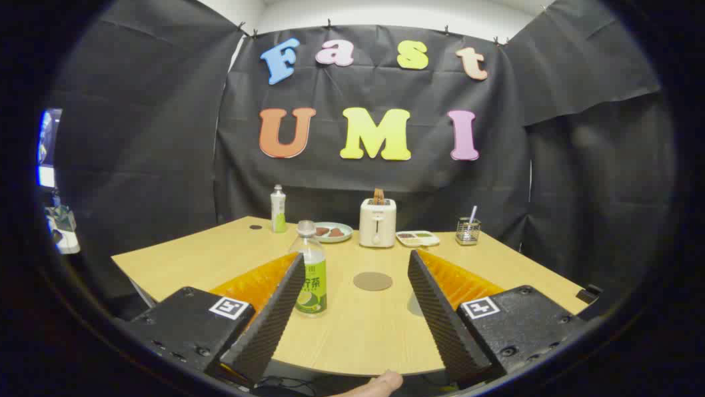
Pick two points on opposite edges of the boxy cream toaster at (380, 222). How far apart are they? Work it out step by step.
Physical size ≈ 11.8 cm
Edges: (360, 222), (395, 223)
Size in the image = sqrt((395 - 360)^2 + (223 - 222)^2) = 35 px
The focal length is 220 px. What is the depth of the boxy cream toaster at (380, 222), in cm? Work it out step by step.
Distance from the camera = focal length * physical size / size in the image = 220 * 11.8 / 35 = 74.2 cm
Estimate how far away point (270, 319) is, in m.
0.07
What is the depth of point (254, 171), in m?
1.01
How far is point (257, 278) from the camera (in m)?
0.10
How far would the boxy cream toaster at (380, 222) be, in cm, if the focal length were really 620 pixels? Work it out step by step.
Distance from the camera = focal length * physical size / size in the image = 620 * 11.8 / 35 = 209.0 cm
